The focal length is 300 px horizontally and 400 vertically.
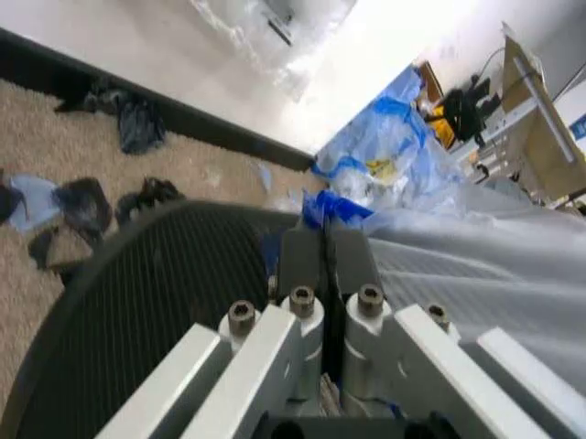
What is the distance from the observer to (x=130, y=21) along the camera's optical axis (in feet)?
1.125

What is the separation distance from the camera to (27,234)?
294 millimetres

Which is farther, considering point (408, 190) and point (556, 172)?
point (556, 172)

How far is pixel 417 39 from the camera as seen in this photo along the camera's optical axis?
608 mm

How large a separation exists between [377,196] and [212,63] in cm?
60.4

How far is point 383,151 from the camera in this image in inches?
35.30

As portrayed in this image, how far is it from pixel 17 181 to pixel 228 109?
11.95 inches

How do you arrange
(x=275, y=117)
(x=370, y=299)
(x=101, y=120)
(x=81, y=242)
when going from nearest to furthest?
(x=370, y=299) → (x=81, y=242) → (x=101, y=120) → (x=275, y=117)

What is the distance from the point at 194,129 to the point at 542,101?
1.626 metres

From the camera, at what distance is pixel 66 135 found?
360 millimetres

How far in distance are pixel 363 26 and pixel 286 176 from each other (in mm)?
315

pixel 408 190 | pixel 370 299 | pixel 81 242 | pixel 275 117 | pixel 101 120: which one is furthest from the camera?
pixel 408 190

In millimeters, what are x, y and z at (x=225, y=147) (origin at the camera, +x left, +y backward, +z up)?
(127, -591, 109)

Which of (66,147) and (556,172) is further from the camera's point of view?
(556,172)

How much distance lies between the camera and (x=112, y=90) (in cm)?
38.0

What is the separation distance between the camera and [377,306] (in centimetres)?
8.7

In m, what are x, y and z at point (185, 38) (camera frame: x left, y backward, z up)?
(0.137, -0.389, 0.179)

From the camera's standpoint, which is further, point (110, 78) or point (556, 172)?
point (556, 172)

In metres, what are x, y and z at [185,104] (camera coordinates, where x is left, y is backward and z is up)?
(0.166, -0.474, 0.139)

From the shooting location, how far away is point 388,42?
57.2 cm

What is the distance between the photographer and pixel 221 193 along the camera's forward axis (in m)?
0.542

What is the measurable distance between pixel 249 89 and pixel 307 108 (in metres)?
0.155

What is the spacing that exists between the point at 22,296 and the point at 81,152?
14.9cm
